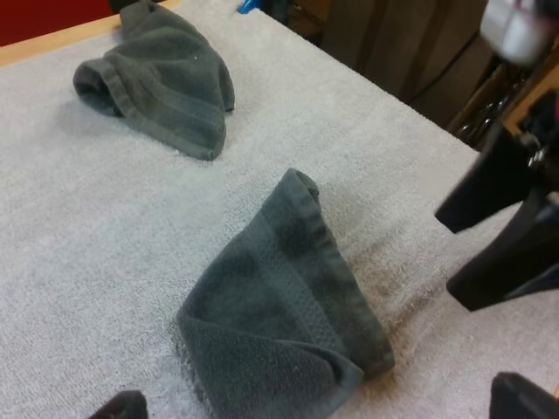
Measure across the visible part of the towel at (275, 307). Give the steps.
True size ~ 15.3 cm
Opposite edges: (188, 348), (350, 273)
Size in pixels = sqrt((350 - 188)**2 + (348 - 273)**2) = 179 px
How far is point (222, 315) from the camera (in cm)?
42.8
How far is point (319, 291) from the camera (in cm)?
44.8
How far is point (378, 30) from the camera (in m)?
1.609
